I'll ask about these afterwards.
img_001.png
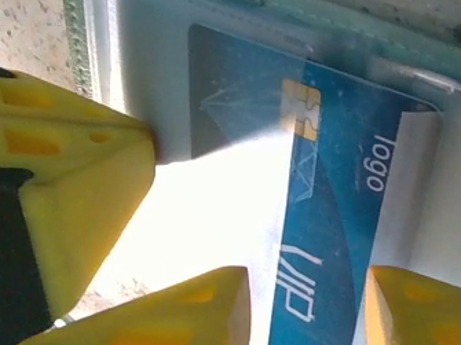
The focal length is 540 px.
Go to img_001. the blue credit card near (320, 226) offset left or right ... right by 0.3 cm
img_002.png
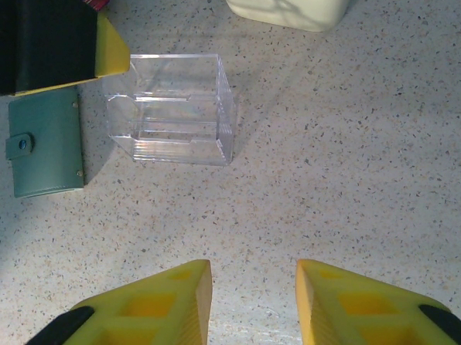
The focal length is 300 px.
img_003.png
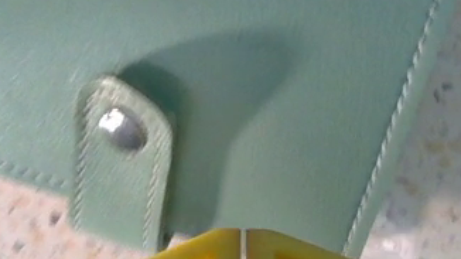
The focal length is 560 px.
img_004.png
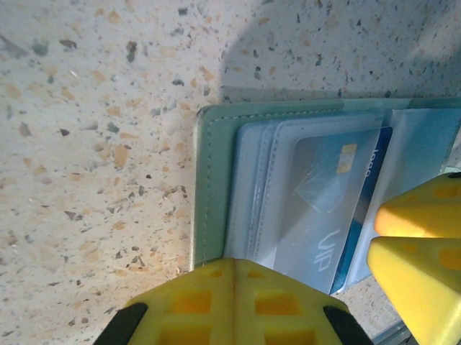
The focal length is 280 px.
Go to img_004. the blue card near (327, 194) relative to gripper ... right by 3.5 cm / up by 1.7 cm / forward by 2.4 cm
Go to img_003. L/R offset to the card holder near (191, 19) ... left by 1.0 cm
